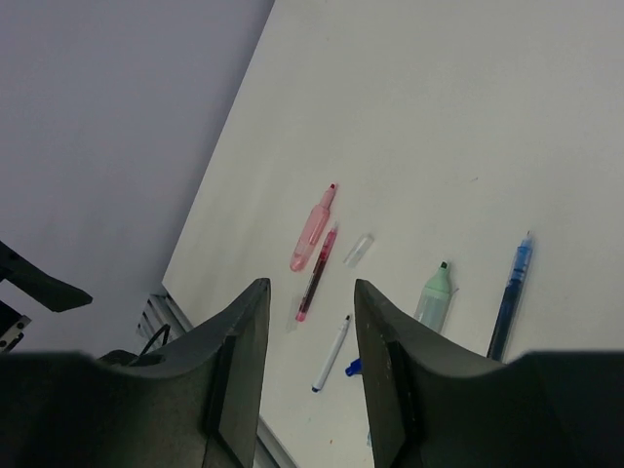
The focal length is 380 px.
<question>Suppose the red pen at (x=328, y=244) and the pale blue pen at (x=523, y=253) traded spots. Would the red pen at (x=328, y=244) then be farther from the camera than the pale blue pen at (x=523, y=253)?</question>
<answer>no</answer>
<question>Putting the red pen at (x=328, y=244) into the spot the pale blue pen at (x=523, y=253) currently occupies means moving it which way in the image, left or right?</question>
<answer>right</answer>
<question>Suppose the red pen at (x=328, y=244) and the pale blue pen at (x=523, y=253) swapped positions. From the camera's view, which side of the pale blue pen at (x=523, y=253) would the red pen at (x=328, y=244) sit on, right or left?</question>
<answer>right</answer>
